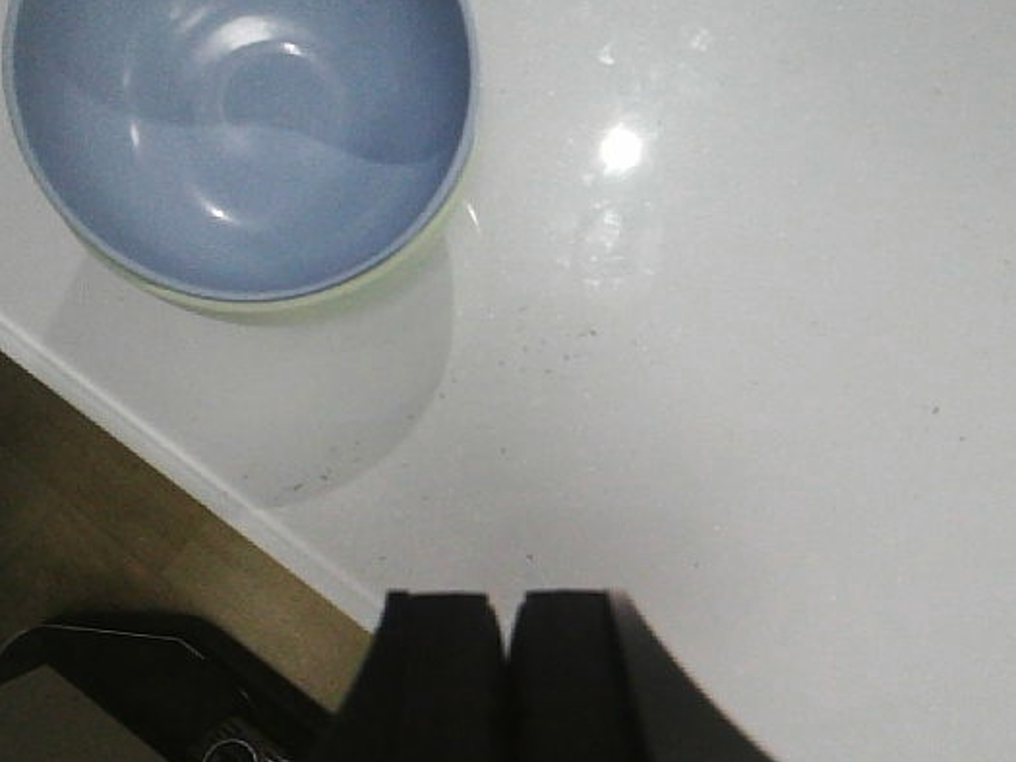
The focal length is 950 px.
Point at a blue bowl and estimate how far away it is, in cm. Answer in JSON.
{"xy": [239, 122], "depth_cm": 33.7}
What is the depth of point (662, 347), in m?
0.332
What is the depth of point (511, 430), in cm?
32.3
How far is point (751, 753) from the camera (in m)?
0.086
